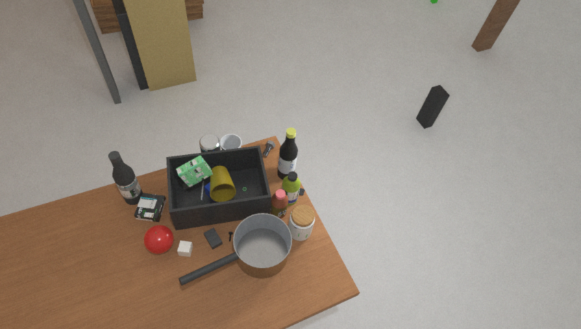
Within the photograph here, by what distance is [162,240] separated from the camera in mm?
1118

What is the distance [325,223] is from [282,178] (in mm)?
750

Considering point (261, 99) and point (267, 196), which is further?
point (261, 99)

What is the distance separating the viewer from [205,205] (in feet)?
3.732

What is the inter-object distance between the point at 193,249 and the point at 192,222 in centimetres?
8.3

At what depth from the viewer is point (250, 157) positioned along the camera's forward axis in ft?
4.301

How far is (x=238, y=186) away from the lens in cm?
132.2

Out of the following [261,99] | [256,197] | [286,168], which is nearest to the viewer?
[256,197]

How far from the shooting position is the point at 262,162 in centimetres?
124.5

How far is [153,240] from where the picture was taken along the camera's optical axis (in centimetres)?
111.2

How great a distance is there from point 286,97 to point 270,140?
3.695 feet

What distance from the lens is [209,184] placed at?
49.64 inches

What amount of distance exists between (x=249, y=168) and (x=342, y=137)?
1.118m

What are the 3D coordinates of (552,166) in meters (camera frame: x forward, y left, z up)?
(2.372, -1.605, -0.015)

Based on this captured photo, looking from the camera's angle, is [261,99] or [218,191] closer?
[218,191]

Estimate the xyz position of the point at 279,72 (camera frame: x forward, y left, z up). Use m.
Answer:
(2.659, 0.078, 0.632)

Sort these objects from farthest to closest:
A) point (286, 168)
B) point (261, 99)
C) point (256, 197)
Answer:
point (261, 99)
point (286, 168)
point (256, 197)

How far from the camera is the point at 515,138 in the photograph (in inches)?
97.86

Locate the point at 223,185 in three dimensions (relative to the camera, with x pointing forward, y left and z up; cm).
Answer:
(125.7, 21.7, -6.8)

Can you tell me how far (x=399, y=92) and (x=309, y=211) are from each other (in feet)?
5.741

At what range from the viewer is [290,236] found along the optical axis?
3.740 ft

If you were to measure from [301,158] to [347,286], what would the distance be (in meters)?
1.170
